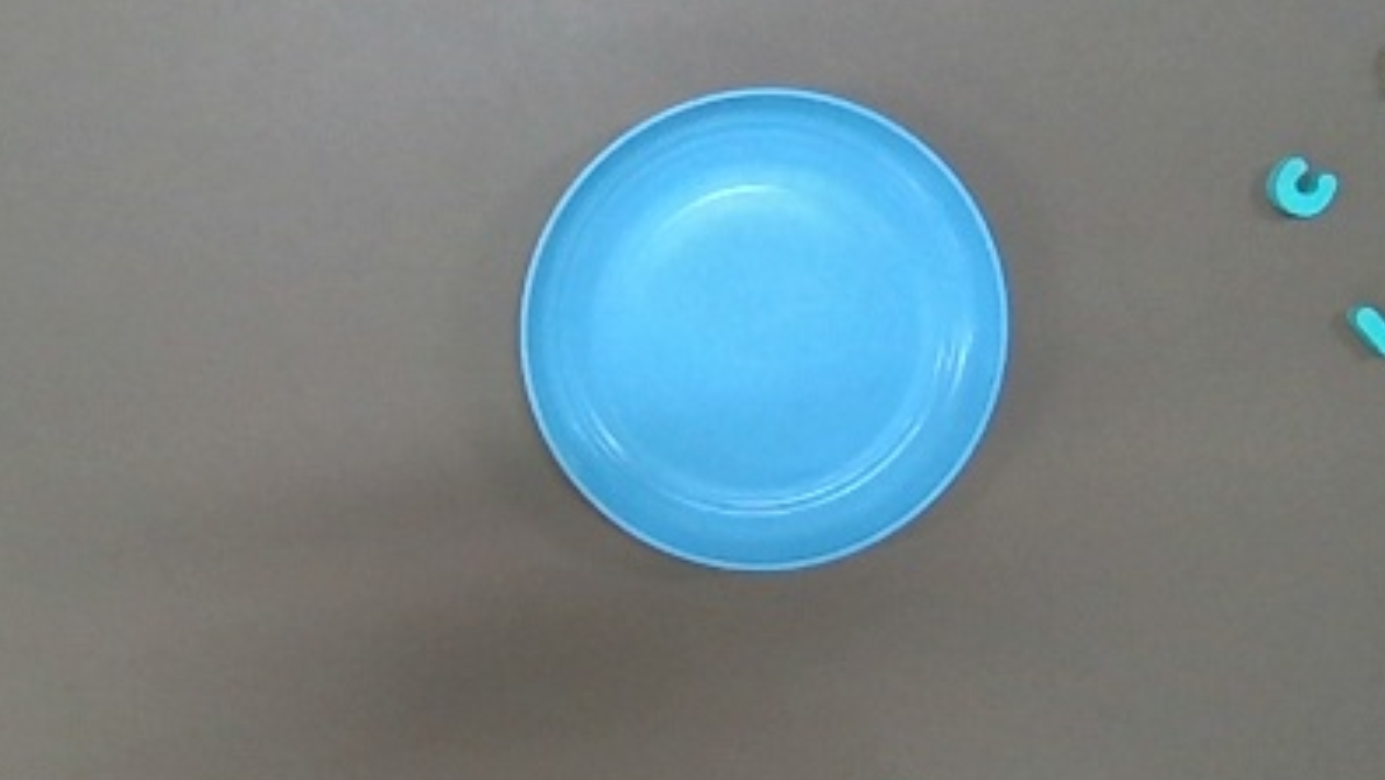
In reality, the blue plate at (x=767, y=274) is 19.7 cm wide.
